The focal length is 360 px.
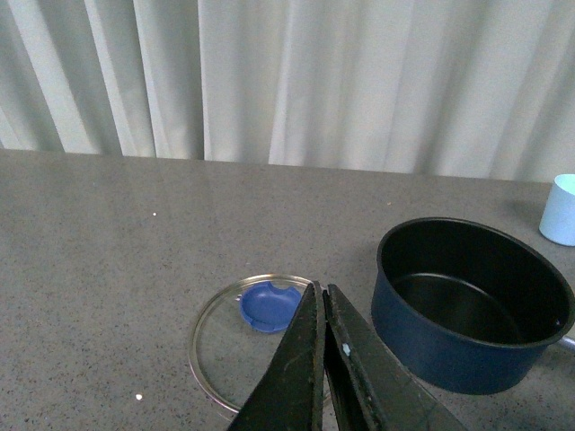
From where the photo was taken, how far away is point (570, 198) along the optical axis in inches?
18.71

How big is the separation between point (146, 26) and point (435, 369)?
61.1 centimetres

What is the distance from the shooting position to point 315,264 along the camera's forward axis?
46.3cm

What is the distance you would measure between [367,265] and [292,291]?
0.495ft

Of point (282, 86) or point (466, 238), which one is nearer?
point (466, 238)

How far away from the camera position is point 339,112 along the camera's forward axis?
65.7 centimetres

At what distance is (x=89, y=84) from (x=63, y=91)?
0.046m

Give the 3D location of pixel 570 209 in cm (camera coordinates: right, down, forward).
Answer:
(38.5, -1.5, 48.0)

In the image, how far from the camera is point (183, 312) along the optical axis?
1.290 feet

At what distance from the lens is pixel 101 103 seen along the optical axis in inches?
27.21

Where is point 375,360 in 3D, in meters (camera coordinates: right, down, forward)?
(0.017, 0.027, 0.069)

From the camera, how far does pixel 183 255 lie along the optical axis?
1.562 ft

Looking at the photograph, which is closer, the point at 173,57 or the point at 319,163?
the point at 173,57

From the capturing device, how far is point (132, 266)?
1.499ft

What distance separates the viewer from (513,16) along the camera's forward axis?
520 mm

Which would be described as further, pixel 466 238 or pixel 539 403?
pixel 466 238

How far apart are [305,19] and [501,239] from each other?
42.7 centimetres

